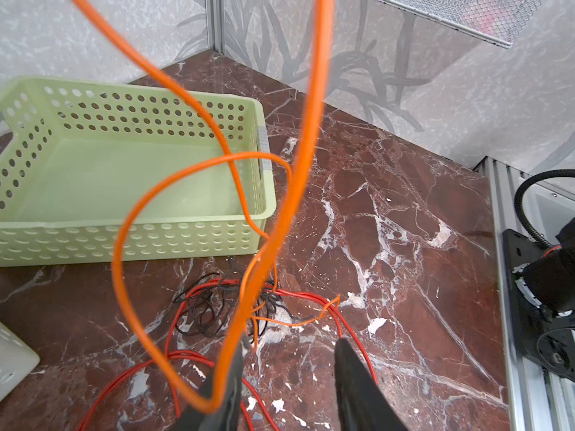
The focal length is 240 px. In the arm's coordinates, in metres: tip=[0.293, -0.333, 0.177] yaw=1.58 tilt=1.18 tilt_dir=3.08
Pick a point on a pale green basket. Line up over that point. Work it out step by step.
Pale green basket: pixel (101, 139)
Where the gripper would land: (257, 400)
Error right in the picture ~ -0.253 m
Error up in the picture ~ 0.291 m
Picture right, in the arm's axes = (cos(yaw), sin(yaw)) = (cos(1.58), sin(1.58)) = (-0.009, 1.000)
Picture up, in the arm's axes = (-sin(yaw), cos(yaw)) = (-1.000, -0.009)
Move = error right * picture right + error up * picture up = -0.253 * (-0.009, 1.000) + 0.291 * (-1.000, -0.009) = (-0.289, -0.256) m
Goal = tip + move = (0.293, -0.333) + (-0.289, -0.256) = (0.004, -0.589) m
Length of the move = sqrt((-0.289)**2 + (-0.256)**2) = 0.386 m
Lined up before moving (within 0.02 m)? 0.386 >= 0.02, so no
